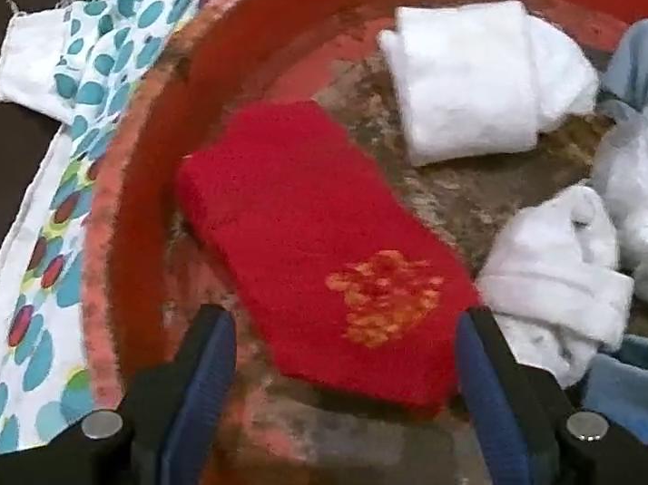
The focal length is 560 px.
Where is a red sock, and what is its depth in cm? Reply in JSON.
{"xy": [355, 296], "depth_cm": 13.9}
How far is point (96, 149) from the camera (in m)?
0.29
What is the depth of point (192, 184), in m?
0.16
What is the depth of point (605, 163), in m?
0.19
